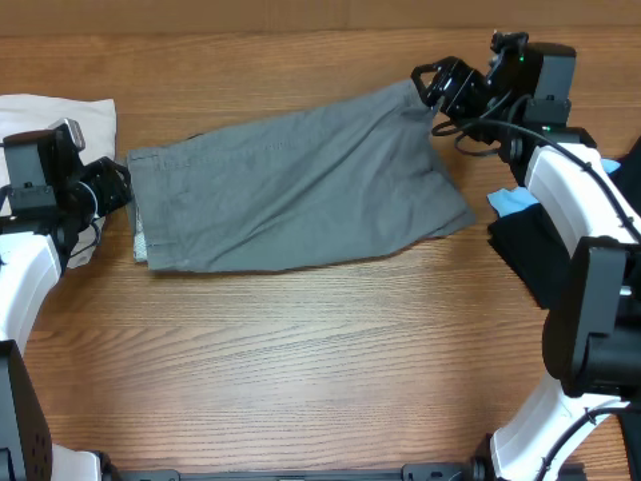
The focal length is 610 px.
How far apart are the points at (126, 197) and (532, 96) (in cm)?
50.2
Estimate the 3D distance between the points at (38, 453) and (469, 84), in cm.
64.7
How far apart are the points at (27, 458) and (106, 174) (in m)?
0.409
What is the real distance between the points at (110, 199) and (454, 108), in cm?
45.8
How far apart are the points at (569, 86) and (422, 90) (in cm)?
19.2
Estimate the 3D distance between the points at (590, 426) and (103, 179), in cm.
60.2
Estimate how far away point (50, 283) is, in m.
0.597
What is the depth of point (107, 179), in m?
0.771
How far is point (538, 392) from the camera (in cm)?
59.7
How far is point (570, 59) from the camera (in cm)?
66.2
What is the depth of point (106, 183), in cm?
77.4
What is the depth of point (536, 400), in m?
0.601
